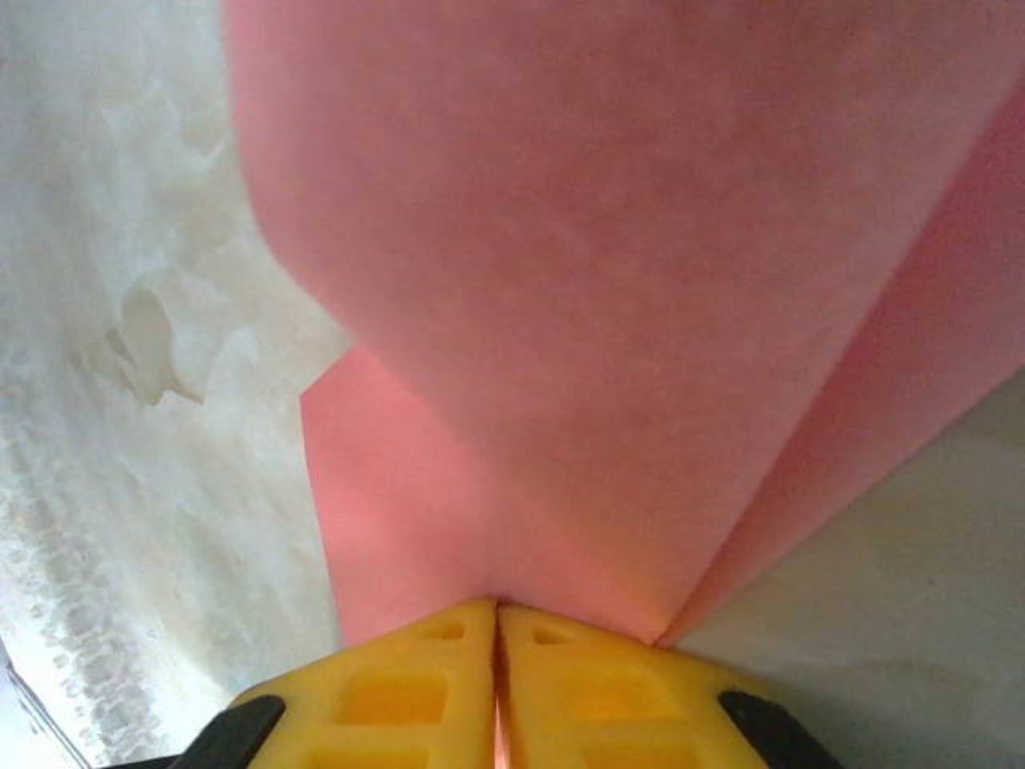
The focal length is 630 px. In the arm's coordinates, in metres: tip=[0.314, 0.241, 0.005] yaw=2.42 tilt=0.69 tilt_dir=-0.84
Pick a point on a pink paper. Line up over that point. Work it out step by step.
Pink paper: pixel (606, 239)
Going straight down, the gripper lands at: (517, 629)
Offset right in the picture ≈ 0.014 m
Offset up in the picture ≈ 0.058 m
Picture right, in the arm's axes = (cos(yaw), sin(yaw)) = (cos(2.42), sin(2.42)) = (-0.751, 0.661)
Picture up, in the arm's axes = (-sin(yaw), cos(yaw)) = (-0.661, -0.751)
Move = offset right · picture right + offset up · picture up = 0.014 · (-0.751, 0.661) + 0.058 · (-0.661, -0.751) = (-0.049, -0.034) m
Goal = tip + move = (0.314, 0.241) + (-0.049, -0.034) = (0.265, 0.207) m
Distance to move = √((-0.049)² + (-0.034)²) = 0.060 m
Lined up to begin with (within 0.02 m)? 0.060 ≥ 0.02, so no
